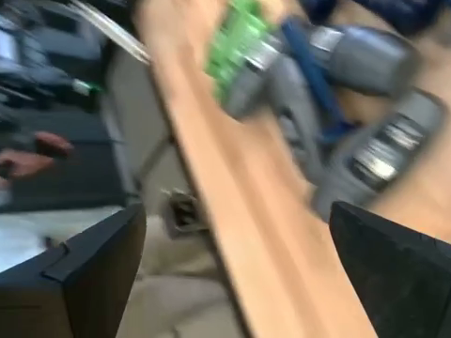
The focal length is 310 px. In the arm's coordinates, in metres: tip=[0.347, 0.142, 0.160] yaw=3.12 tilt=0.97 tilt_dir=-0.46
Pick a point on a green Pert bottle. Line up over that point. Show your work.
Green Pert bottle: pixel (245, 27)
Where the gripper would land: (427, 196)
Offset right in the picture ≈ -0.161 m
Offset up in the picture ≈ 0.169 m
Picture right, in the arm's axes = (cos(yaw), sin(yaw)) = (cos(3.12), sin(3.12)) = (-1.000, 0.022)
Picture up, in the arm's axes = (-sin(yaw), cos(yaw)) = (-0.022, -1.000)
Move = offset right × picture right + offset up × picture up = -0.161 × (-1.000, 0.022) + 0.169 × (-0.022, -1.000) = (0.157, -0.173) m
Target = tip + move = (0.347, 0.142) + (0.157, -0.173) = (0.504, -0.031) m
Length of the move = √(0.157² + (-0.173)²) = 0.234 m
Already lined up (within 0.02 m)? 0.234 ≥ 0.02, so no
